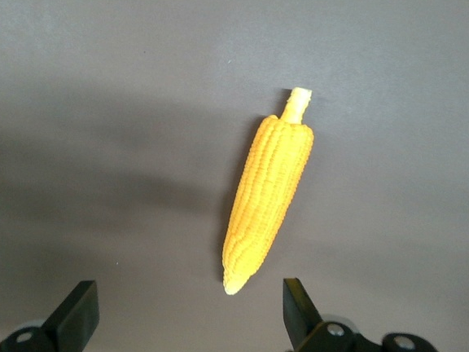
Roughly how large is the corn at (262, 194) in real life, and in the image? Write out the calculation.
True span: about 19.5 cm
Opposite edges: (225, 289), (304, 90)
Span in pixels = sqrt((304 - 225)^2 + (289 - 90)^2) = 214 px
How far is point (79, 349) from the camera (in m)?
0.128
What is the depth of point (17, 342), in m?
0.098
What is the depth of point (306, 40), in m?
0.280
